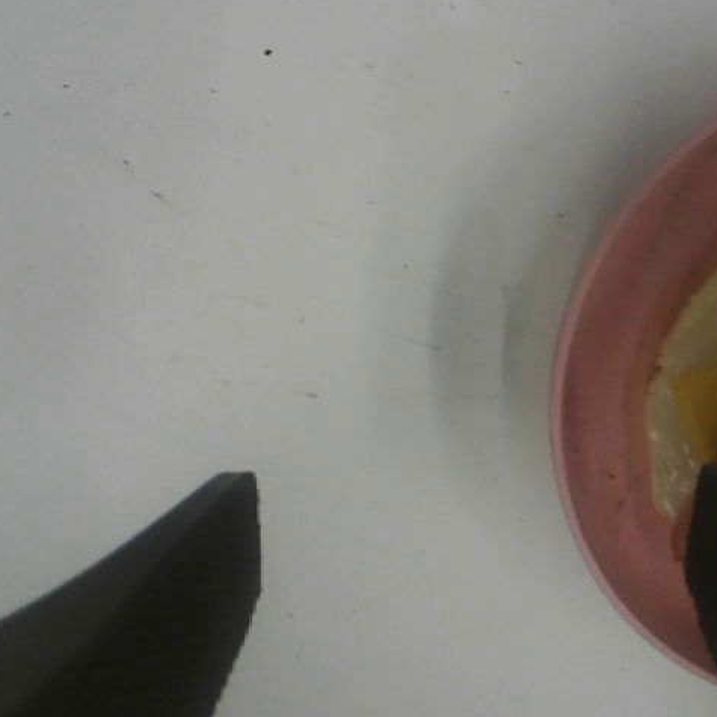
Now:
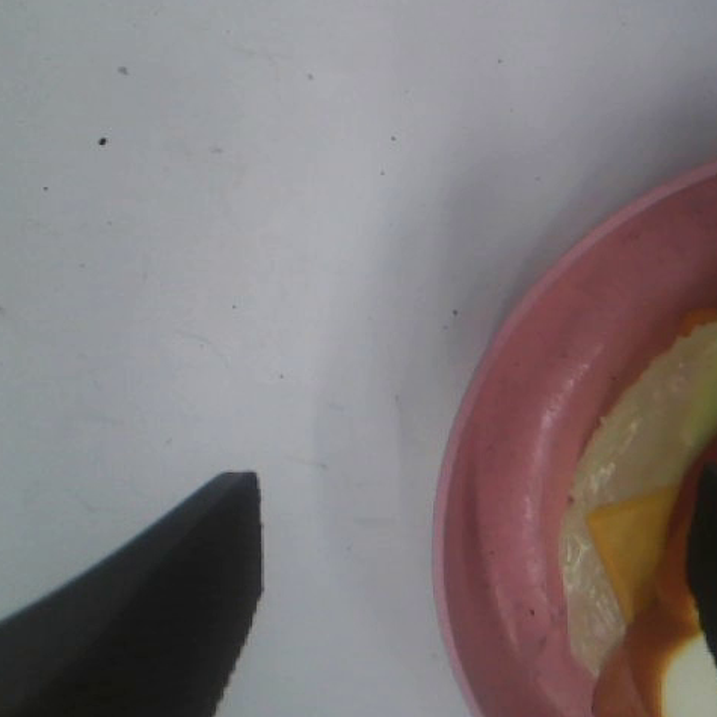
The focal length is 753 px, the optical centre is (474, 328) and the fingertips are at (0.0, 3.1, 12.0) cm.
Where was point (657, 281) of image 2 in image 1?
out of view
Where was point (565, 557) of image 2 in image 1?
[650, 419]
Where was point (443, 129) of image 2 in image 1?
[561, 57]
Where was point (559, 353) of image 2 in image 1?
[652, 250]
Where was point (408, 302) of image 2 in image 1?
[520, 205]
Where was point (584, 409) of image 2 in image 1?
[669, 299]
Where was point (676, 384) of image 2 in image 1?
out of view
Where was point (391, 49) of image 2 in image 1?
out of view
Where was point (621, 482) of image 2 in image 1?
[703, 351]
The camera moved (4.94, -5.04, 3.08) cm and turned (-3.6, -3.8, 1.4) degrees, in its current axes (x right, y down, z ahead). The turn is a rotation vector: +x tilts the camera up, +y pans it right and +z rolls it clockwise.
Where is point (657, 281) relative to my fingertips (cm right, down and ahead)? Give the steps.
In image 1: out of view, so can't triangulate
Estimated depth: about 20.8 cm
Right of the camera = (x - centre x) * depth / focal length = (657 - 474) * 20.8 / 753 = 5.1 cm
Down from the camera = (y - centre y) * depth / focal length = (281 - 328) * 20.8 / 753 = -1.3 cm
From the fingertips = (right, down, depth) - fingertips = (5.1, -1.3, 20.8) - (0.0, 3.1, 12.0) = (5.1, -4.4, 8.8) cm
If I closed now, would that point be between the fingertips? no
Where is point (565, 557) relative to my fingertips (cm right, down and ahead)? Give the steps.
In image 1: (650, 419)
Lens distortion: small
Without the rotation = (650, 419) rotated by (3.6, 3.8, -1.4) degrees = (704, 368)
Disparity in y = 368 - 557 = -189 px
Pixels from centre = 368 - 328 = 40 px
Depth = (focal length * move down - pixels from centre * move ahead) / disparity = (753 * (-5.04) - 40 * 3.08) / (-189) = (-3795.12 - 123.2) / (-189) = -3918.32 / (-189) = 20.7 cm
Right of the camera = (x - centre x) * depth / focal length = (565 - 474) * 20.7 / 753 = 2.5 cm
Down from the camera = (y - centre y) * depth / focal length = (557 - 328) * 20.7 / 753 = 6.3 cm
From the fingertips = (right, down, depth) - fingertips = (2.5, 6.3, 20.7) - (0.0, 3.1, 12.0) = (2.5, 3.2, 8.7) cm
If I closed now, would that point be between the fingertips? no
